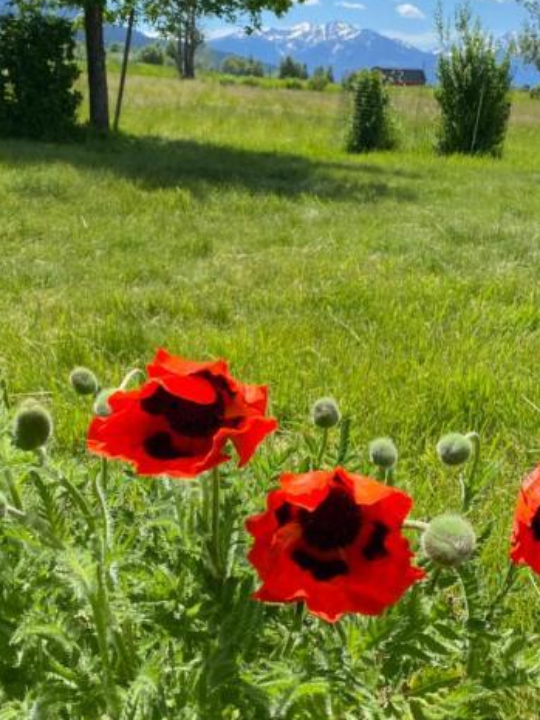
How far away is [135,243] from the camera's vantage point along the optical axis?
19.8ft

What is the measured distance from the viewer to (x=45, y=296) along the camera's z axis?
14.9 ft

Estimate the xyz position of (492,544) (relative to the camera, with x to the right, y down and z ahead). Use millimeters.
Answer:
(634, 522, 2376)

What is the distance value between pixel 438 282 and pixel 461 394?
6.20 feet

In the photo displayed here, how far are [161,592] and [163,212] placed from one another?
20.7 ft

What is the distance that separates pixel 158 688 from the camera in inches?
40.1

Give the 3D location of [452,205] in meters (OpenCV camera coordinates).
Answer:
(1.96, -1.67, 8.75)

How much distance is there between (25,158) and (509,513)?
9.07m

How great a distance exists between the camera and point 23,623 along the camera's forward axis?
103 cm

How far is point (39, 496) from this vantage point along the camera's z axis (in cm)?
126

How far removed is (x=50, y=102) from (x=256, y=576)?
1327 centimetres

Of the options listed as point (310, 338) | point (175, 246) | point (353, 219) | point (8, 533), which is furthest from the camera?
point (353, 219)

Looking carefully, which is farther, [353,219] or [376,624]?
[353,219]

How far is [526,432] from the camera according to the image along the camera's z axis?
10.2ft

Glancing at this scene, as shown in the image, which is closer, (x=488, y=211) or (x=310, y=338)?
(x=310, y=338)

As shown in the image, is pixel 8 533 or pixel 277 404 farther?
pixel 277 404

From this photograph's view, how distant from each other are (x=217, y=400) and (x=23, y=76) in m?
13.4

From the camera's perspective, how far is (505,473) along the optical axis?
2837 millimetres

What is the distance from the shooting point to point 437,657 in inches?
44.5

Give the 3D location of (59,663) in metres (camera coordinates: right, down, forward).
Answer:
(-0.28, 0.40, 1.11)

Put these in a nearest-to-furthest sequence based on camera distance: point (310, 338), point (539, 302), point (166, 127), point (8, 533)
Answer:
point (8, 533) → point (310, 338) → point (539, 302) → point (166, 127)

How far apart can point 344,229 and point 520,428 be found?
3.96 meters

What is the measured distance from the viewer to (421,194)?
9517 millimetres
